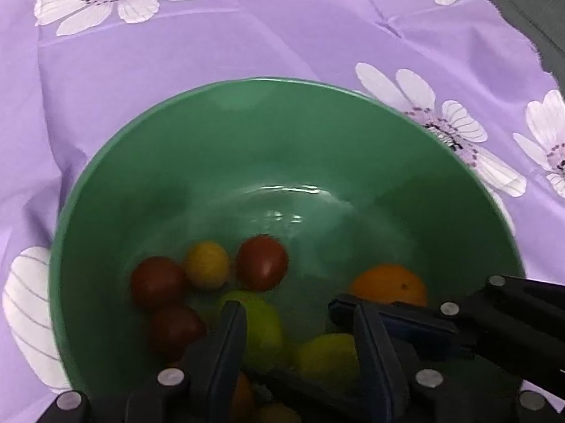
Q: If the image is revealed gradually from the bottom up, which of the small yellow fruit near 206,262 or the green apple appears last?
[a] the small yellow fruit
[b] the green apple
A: a
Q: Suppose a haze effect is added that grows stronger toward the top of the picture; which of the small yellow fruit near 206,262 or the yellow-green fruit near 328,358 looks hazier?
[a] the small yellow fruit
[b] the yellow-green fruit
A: a
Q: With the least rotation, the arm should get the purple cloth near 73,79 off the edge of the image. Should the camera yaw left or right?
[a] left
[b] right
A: b
